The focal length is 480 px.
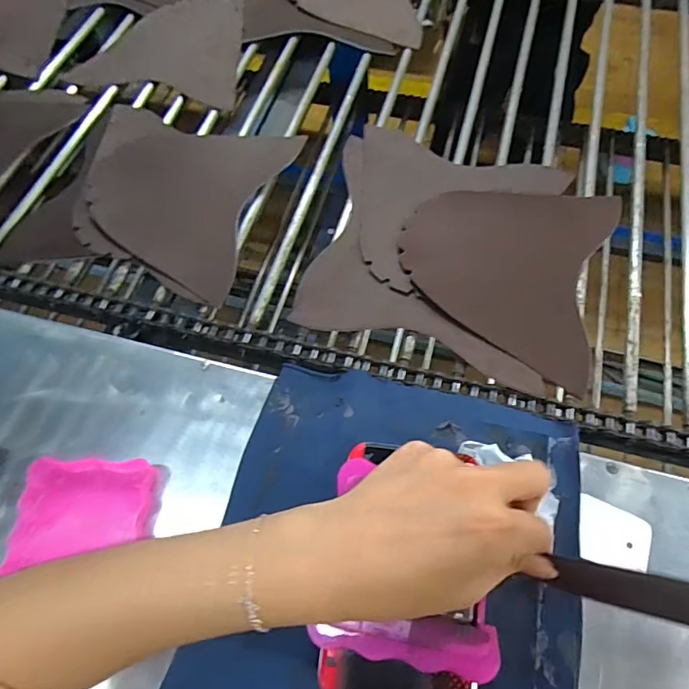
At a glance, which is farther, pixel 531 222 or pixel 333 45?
pixel 333 45

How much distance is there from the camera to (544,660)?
355 mm

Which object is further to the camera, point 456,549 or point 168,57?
point 168,57

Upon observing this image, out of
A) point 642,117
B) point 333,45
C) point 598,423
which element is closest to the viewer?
point 598,423

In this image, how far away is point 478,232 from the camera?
559 mm

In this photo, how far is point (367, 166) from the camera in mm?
620

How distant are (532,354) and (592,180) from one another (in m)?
0.274

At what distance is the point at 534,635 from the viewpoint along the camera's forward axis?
1.192ft

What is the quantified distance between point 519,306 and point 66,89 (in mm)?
710

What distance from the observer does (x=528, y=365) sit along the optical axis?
1.593 ft

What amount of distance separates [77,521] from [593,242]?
0.600 m

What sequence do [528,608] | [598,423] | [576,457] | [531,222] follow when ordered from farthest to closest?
[531,222], [598,423], [576,457], [528,608]

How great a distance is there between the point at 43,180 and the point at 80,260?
0.158 m

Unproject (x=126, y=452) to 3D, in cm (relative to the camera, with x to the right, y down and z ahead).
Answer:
(-20.2, 10.1, 44.8)

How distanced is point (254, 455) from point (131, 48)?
69.8cm

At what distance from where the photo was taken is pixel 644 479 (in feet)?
1.364

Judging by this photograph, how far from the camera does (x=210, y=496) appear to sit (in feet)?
1.400

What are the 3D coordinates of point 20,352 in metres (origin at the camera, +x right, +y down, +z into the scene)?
(-0.338, 0.009, 0.512)

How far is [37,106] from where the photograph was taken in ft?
2.325

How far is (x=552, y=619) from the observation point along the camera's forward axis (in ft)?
1.202

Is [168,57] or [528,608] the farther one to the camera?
[168,57]

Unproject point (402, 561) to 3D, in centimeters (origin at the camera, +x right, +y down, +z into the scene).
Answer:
(2.5, 9.4, 20.2)

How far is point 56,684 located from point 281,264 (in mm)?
429
